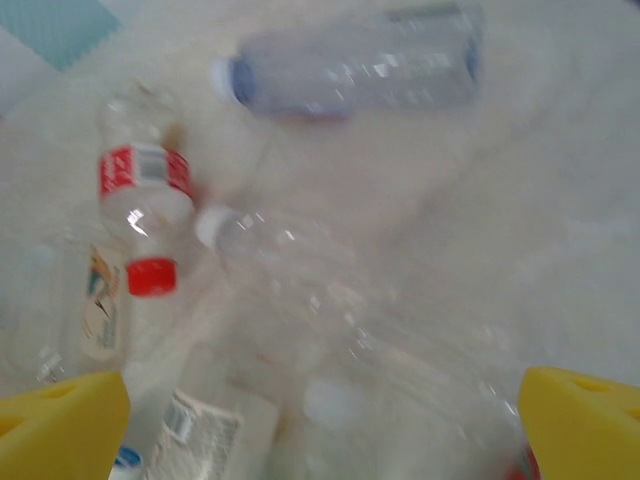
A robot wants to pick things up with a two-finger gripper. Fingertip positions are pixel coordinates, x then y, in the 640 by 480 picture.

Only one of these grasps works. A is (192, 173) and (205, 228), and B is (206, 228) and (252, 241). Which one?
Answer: B

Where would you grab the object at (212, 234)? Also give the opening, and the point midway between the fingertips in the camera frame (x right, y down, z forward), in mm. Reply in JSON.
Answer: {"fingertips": [[213, 267], [243, 203]], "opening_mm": 49, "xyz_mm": [-60, -5, 274]}

